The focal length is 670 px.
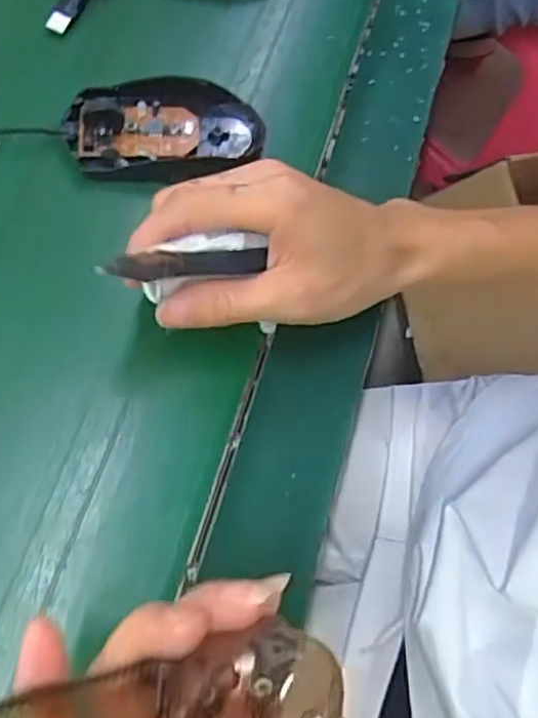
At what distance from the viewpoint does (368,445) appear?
0.579 metres

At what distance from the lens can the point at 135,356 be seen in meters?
0.345

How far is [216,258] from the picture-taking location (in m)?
0.292

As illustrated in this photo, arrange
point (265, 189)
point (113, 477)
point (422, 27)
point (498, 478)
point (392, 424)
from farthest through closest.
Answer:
point (392, 424) > point (498, 478) > point (422, 27) > point (113, 477) > point (265, 189)

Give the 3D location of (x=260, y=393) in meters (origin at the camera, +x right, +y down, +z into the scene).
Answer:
(-0.006, 0.015, 0.339)

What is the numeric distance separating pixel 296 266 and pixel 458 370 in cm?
60.4

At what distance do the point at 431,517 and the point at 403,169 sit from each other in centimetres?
23.8

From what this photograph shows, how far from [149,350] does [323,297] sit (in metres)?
0.102

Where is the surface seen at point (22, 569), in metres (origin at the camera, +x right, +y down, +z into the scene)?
(-0.110, 0.091, 0.295)

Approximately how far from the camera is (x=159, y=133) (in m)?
0.372

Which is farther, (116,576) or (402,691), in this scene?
(402,691)

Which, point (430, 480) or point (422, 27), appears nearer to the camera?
point (422, 27)

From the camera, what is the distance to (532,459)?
0.484 m

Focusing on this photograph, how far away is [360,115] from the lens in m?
0.406

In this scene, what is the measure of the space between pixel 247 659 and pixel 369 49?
1.194 ft

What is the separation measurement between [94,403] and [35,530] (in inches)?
2.52

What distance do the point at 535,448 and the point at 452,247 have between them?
215mm

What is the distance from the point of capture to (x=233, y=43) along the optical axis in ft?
1.367

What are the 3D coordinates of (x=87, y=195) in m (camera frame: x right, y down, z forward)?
(-0.103, -0.093, 0.359)

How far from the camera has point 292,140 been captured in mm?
397

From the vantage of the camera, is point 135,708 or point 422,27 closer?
point 135,708

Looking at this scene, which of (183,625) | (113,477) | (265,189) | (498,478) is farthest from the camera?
(498,478)

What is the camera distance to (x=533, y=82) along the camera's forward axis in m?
0.968
